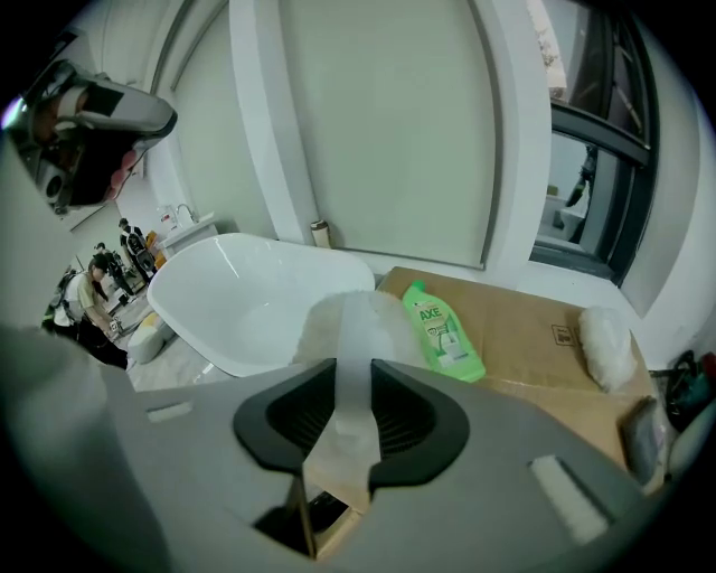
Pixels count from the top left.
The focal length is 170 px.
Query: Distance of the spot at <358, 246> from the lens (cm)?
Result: ~85.4 cm
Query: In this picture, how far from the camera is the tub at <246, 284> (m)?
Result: ~1.009 m
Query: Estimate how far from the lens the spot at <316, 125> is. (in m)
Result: ~0.576 m
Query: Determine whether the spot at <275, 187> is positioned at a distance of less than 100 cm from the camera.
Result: Yes
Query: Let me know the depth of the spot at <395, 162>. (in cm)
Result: ~55.0 cm
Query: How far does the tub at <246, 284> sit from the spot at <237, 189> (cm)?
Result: ~72.1 cm
